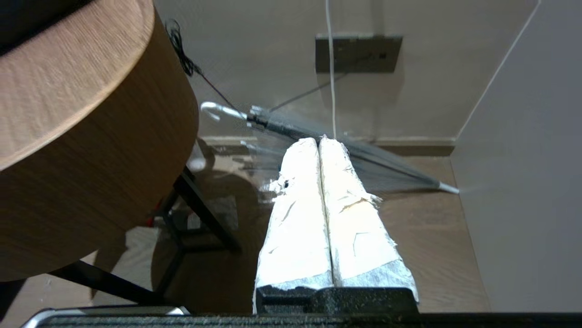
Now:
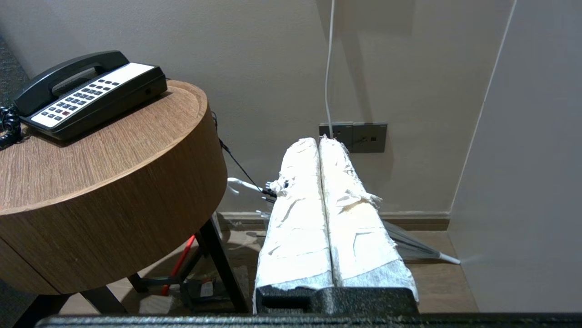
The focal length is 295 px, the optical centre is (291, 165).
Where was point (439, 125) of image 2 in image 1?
[467, 39]
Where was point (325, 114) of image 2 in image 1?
[324, 24]
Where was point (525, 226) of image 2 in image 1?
[554, 176]
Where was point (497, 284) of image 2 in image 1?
[499, 224]
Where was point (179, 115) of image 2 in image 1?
[113, 37]
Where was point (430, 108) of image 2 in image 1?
[462, 16]
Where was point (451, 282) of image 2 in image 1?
[447, 212]
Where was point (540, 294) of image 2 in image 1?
[552, 248]
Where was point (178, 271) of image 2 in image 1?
[161, 204]
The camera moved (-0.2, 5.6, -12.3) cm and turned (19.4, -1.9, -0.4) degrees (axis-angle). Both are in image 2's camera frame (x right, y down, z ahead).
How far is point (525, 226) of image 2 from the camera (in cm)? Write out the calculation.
In image 1: (554, 176)
Lens distortion: too large to triangulate
Depth: about 53.9 cm
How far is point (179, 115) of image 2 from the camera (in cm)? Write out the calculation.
In image 1: (113, 37)
Lens distortion: small
Without the rotation = (113, 37) rotated by (-19.4, 1.9, 0.4) degrees = (140, 144)
Shift in x = 140 - 179 = -39 px
Pixels from centre = 140 - 291 = -151 px
Depth = (focal length * move right - pixels from centre * move ahead) / shift = (295 * (-0.2) - (-151) * (-12.3)) / (-39) = (-59 - 1857.3) / (-39) = -1916.3 / (-39) = 49.1 cm
